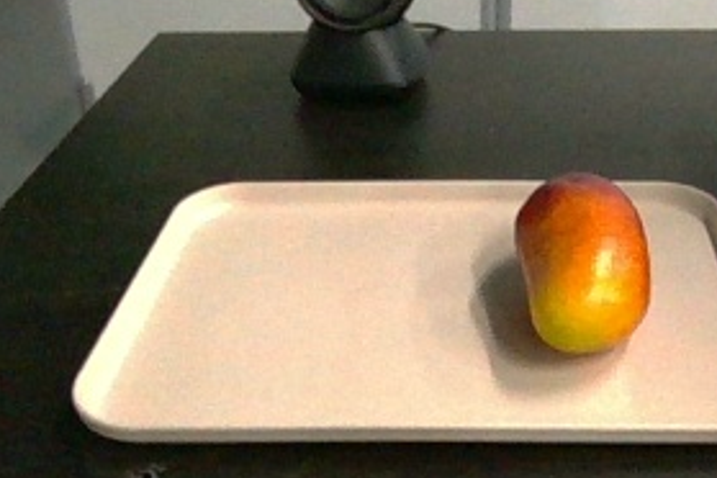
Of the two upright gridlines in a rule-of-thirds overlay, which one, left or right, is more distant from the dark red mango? left
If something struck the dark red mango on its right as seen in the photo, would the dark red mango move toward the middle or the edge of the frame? the middle
